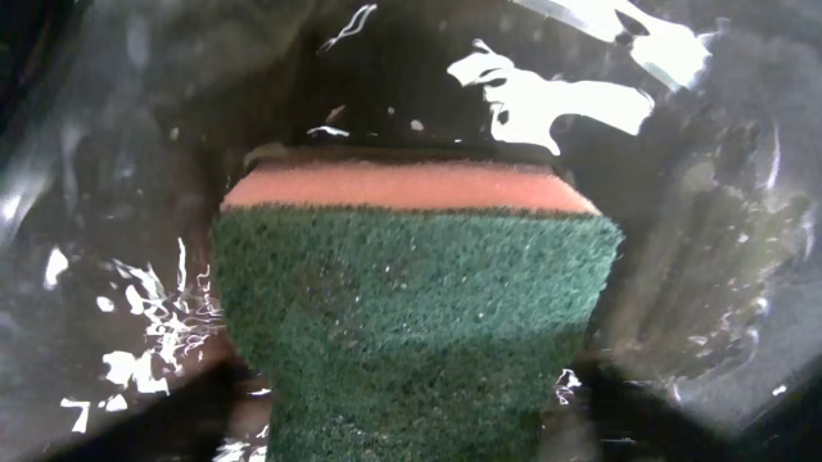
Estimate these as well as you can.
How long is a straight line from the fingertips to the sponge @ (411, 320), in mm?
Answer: 33
